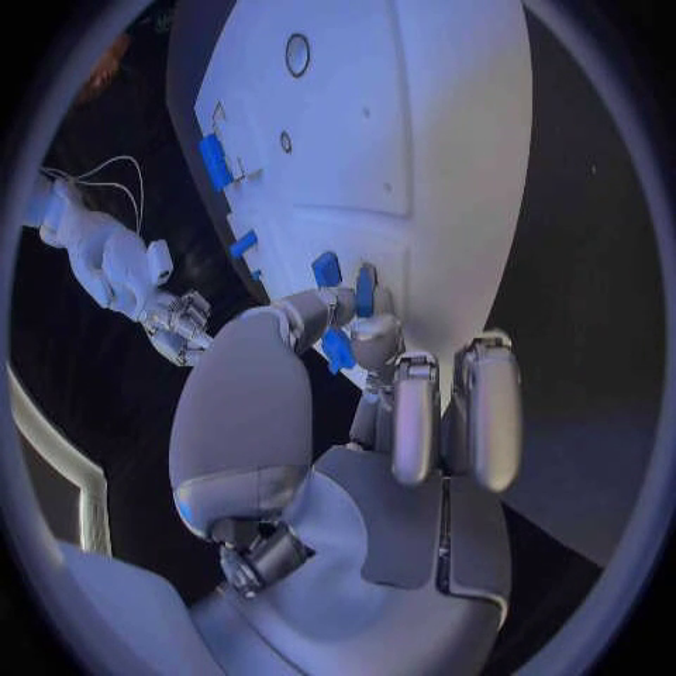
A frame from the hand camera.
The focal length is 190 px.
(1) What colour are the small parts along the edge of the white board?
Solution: The small parts are blue.
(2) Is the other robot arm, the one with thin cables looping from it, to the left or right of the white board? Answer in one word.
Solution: Left
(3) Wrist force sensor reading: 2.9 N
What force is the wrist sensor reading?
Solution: The wrist force sensor reads 2.9 N.
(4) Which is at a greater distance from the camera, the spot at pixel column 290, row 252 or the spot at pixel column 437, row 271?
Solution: the spot at pixel column 290, row 252
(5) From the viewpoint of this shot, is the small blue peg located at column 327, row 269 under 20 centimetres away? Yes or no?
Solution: yes
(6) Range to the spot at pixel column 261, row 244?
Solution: 24.6 centimetres
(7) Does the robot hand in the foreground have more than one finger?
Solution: Yes, it does.
